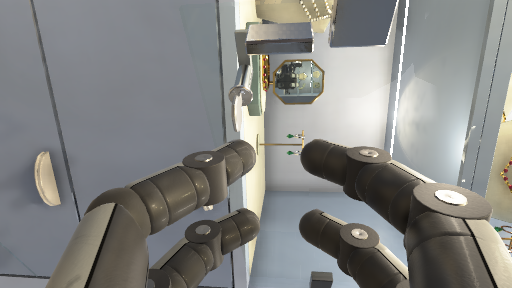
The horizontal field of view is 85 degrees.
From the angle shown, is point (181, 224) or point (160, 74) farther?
point (181, 224)

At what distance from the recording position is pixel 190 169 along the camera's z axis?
98 millimetres

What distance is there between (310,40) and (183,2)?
284 mm

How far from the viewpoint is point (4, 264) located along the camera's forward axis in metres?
0.515

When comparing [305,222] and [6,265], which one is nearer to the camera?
[305,222]

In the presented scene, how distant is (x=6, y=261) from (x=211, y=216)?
40.8 centimetres

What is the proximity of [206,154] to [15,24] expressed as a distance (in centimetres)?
46.0

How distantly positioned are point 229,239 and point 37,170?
1.449 ft

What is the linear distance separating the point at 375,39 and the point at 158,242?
1.466ft

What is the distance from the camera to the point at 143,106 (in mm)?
404

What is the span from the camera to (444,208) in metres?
0.069

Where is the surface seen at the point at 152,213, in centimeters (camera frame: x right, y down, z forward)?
(-3.1, 2.1, 8.3)

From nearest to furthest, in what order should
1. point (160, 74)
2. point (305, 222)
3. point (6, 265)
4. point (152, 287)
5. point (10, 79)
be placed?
point (152, 287)
point (305, 222)
point (160, 74)
point (10, 79)
point (6, 265)

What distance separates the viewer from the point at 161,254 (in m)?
0.471

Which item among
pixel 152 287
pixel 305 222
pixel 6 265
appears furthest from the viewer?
pixel 6 265

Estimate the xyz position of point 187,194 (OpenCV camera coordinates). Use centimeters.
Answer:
(-2.3, 1.7, 9.2)

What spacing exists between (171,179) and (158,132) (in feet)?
1.124

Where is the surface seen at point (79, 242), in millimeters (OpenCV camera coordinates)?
(-39, 22, 62)

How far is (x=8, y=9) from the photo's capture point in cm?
38.7

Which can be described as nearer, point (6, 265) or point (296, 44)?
point (296, 44)

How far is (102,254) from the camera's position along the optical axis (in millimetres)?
58

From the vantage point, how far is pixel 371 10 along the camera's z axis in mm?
138

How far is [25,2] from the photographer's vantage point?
38.2 cm
